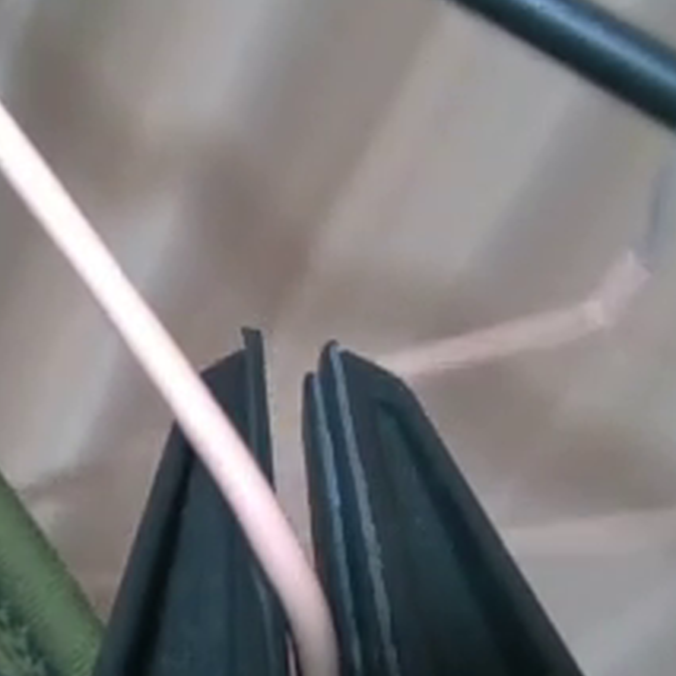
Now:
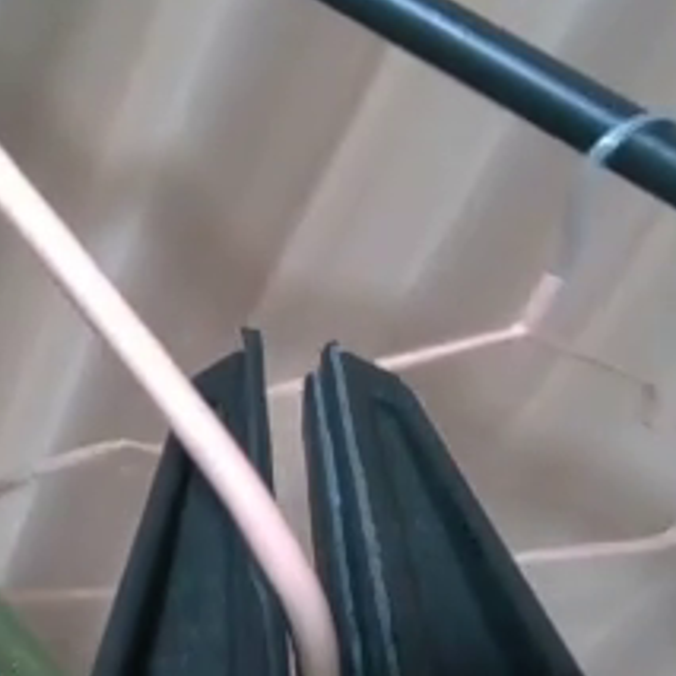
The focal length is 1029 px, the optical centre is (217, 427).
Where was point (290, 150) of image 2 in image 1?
[337, 127]
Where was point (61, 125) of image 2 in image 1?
[100, 102]
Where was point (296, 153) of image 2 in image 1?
[343, 130]
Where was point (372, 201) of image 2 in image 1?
[422, 179]
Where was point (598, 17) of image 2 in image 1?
out of view
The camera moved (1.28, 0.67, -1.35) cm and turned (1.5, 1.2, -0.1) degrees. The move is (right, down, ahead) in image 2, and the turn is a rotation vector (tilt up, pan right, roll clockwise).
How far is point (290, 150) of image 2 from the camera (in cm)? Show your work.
In image 1: (337, 127)
Lens distortion: small
With the camera's turn undone = (337, 127) rotated by (-1.5, -1.2, 0.1) degrees = (315, 157)
Parallax in x = 315 - 290 = 25 px
Pixels from centre = 315 - 217 = 98 px
Depth = (focal length * move right - pixels from centre * move ahead) / parallax = (1029 * 1.28 - 98 * (-1.35)) / 25 = (1317.12 - (-132.3)) / 25 = 1449.42 / 25 = 58.0 cm
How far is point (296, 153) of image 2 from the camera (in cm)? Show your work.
In image 1: (343, 130)
Lens distortion: small
With the camera's turn undone = (343, 130) rotated by (-1.5, -1.2, 0.1) degrees = (321, 160)
Parallax in x = 321 - 296 = 25 px
Pixels from centre = 321 - 217 = 104 px
Depth = (focal length * move right - pixels from centre * move ahead) / parallax = (1029 * 1.28 - 104 * (-1.35)) / 25 = (1317.12 - (-140.4)) / 25 = 1457.52 / 25 = 58.3 cm
